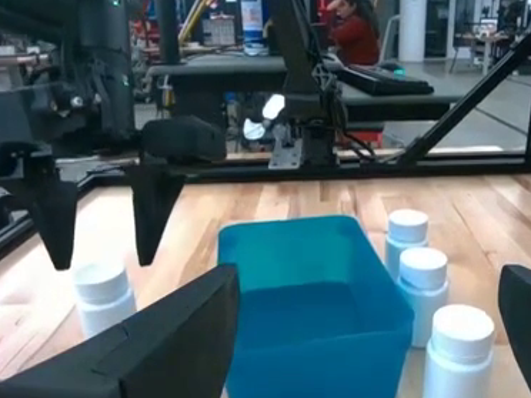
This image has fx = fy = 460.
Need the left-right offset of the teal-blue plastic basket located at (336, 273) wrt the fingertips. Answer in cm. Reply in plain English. I need to move sideways to line up with the teal-blue plastic basket, and the move is 0.5 cm to the left.
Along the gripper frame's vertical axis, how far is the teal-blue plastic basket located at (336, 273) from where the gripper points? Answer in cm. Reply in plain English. For the arm to point straight at the teal-blue plastic basket located at (336, 273), its up/down shift in the gripper frame is 17.1 cm down.
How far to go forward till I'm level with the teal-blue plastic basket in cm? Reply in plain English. Measured along the approach axis, the fingertips are short of the teal-blue plastic basket by 32.2 cm.
